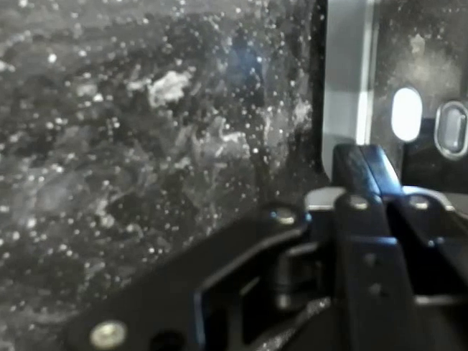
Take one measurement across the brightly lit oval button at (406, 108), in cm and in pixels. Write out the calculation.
Actual size ~ 1.7 cm
Edges: (406, 87), (406, 142)
Apparent size = 142 - 87 = 55 px
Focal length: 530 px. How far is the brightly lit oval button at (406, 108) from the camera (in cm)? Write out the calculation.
Depth = focal length * actual size / apparent size = 530 * 1.7 / 55 = 16.4 cm
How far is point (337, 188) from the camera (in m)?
0.148
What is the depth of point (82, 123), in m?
0.150
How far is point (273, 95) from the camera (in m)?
0.188
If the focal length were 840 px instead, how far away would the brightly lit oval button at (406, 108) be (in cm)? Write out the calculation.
Depth = focal length * actual size / apparent size = 840 * 1.7 / 55 = 26.0 cm
